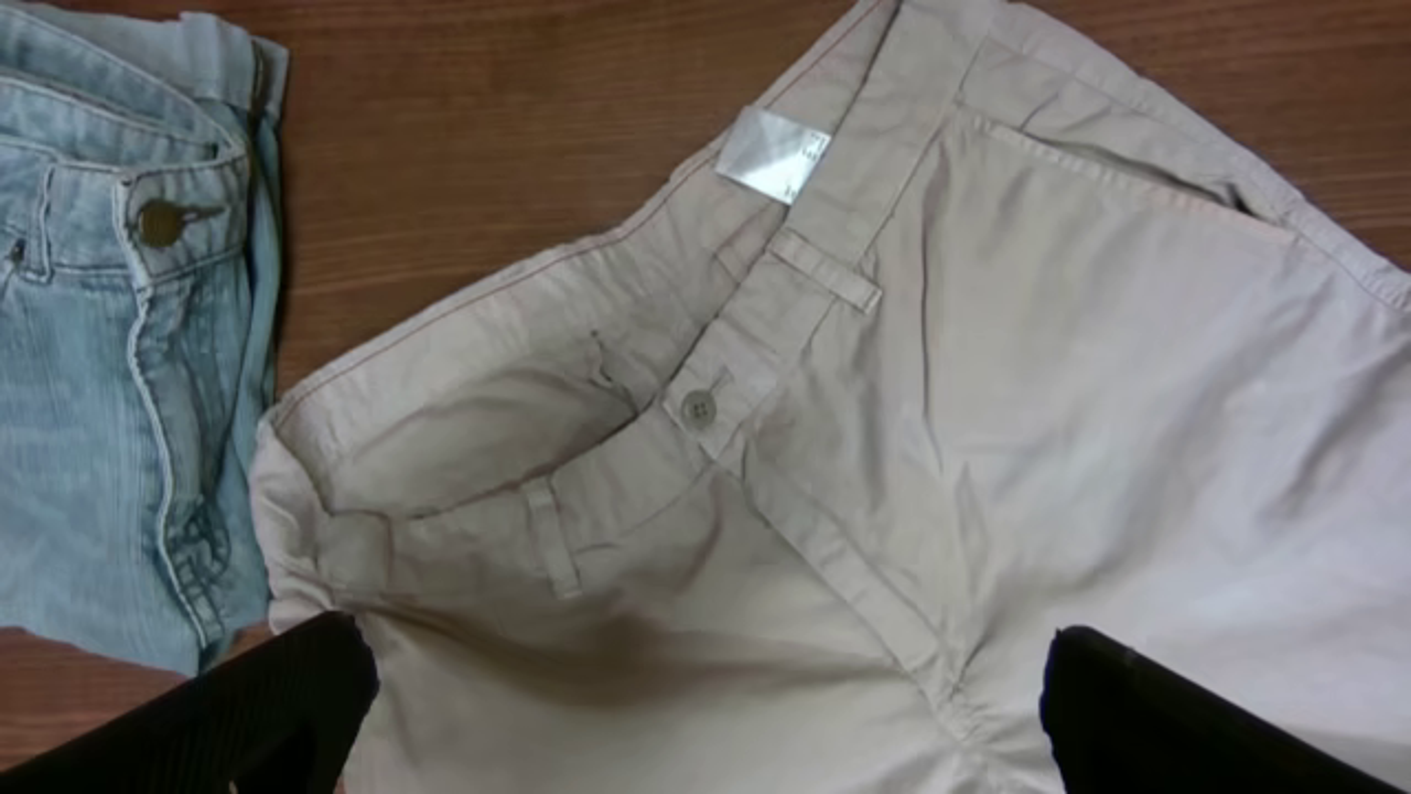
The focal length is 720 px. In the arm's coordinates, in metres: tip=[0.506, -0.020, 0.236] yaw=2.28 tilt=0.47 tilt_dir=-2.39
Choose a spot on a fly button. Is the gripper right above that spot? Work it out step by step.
Fly button: pixel (697, 406)
Spot straight below the gripper: (716, 479)
Gap right in the picture: about -0.010 m
Gap up in the picture: about 0.033 m
Picture right, in the arm's axes = (cos(yaw), sin(yaw)) = (cos(2.28), sin(2.28)) = (-0.651, 0.759)
Picture up, in the arm's axes = (-sin(yaw), cos(yaw)) = (-0.759, -0.651)
Move = gap right * picture right + gap up * picture up = -0.010 * (-0.651, 0.759) + 0.033 * (-0.759, -0.651) = (-0.019, -0.029) m
Target = tip + move = (0.506, -0.020) + (-0.019, -0.029) = (0.487, -0.049) m
Distance to move = sqrt((-0.019)^2 + (-0.029)^2) = 0.035 m
Lined up (within 0.02 m)? 0.035 >= 0.02, so no
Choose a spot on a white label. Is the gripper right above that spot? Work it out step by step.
White label: pixel (772, 153)
Spot straight below the gripper: (716, 479)
Gap right in the picture: about 0.024 m
Gap up in the picture: about 0.153 m
Picture right, in the arm's axes = (cos(yaw), sin(yaw)) = (cos(2.28), sin(2.28)) = (-0.651, 0.759)
Picture up, in the arm's axes = (-sin(yaw), cos(yaw)) = (-0.759, -0.651)
Move = gap right * picture right + gap up * picture up = 0.024 * (-0.651, 0.759) + 0.153 * (-0.759, -0.651) = (-0.132, -0.081) m
Target = tip + move = (0.506, -0.020) + (-0.132, -0.081) = (0.374, -0.101) m
Distance to move = sqrt((-0.132)^2 + (-0.081)^2) = 0.155 m
Lined up (within 0.02 m)? 0.155 >= 0.02, so no
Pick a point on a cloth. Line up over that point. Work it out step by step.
Cloth: pixel (139, 100)
Spot straight below the gripper: (716, 479)
Gap right in the picture: about -0.244 m
Gap up in the picture: about 0.159 m
Picture right, in the arm's axes = (cos(yaw), sin(yaw)) = (cos(2.28), sin(2.28)) = (-0.651, 0.759)
Picture up, in the arm's axes = (-sin(yaw), cos(yaw)) = (-0.759, -0.651)
Move = gap right * picture right + gap up * picture up = -0.244 * (-0.651, 0.759) + 0.159 * (-0.759, -0.651) = (0.038, -0.289) m
Target = tip + move = (0.506, -0.020) + (0.038, -0.289) = (0.544, -0.309) m
Distance to move = sqrt(0.038^2 + (-0.289)^2) = 0.291 m
Already lined up (within 0.02 m)? 0.291 >= 0.02, so no
